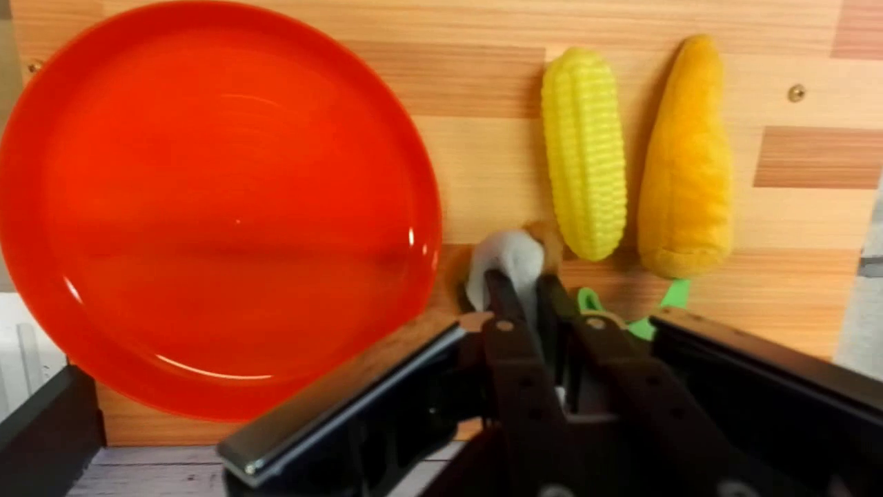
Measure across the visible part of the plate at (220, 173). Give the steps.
Physical size ≈ 18.4 cm
Opposite edges: (29, 310), (390, 90)
Size in the image = √((390 − 29)² + (310 − 90)²) = 423 px
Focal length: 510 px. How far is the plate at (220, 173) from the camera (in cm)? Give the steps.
Depth = focal length × physical size ÷ size in the image = 510 × 18.4 ÷ 423 = 22.2 cm
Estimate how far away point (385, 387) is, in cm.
10.2
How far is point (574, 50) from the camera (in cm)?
20.4
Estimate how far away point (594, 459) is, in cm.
8.5
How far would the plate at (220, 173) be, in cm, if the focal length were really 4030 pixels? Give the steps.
Depth = focal length × physical size ÷ size in the image = 4030 × 18.4 ÷ 423 = 175.3 cm
